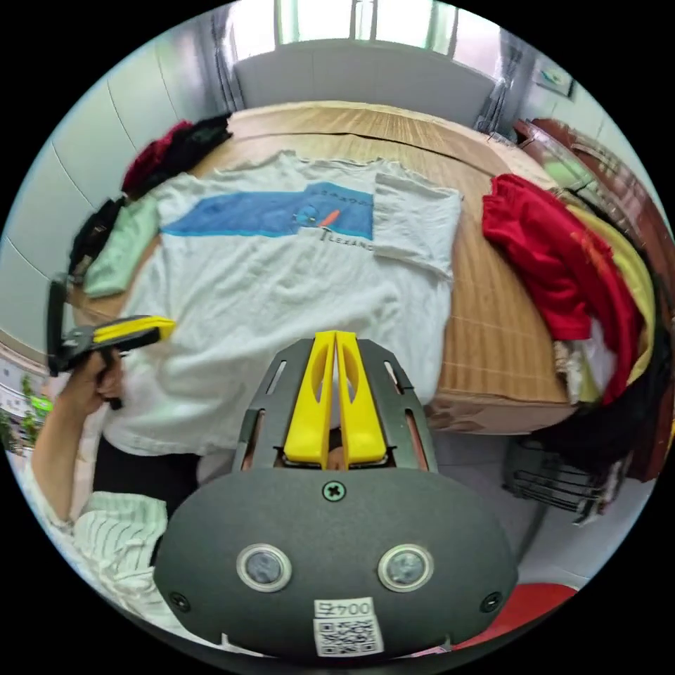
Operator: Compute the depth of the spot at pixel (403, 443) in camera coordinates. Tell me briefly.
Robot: Looks like 60 mm.
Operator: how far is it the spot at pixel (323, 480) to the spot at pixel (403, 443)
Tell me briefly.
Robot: Roughly 30 mm in a straight line.
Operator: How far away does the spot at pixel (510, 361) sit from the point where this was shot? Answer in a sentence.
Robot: That's 258 mm.
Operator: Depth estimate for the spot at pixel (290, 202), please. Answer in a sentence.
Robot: Its depth is about 371 mm.
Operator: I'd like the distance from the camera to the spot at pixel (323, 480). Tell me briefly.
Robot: Depth: 47 mm.
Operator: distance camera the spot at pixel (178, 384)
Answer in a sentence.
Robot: The depth is 260 mm.
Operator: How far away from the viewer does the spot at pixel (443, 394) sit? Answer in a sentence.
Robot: Its depth is about 251 mm.
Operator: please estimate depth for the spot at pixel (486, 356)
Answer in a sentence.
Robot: The spot at pixel (486, 356) sits about 264 mm away.
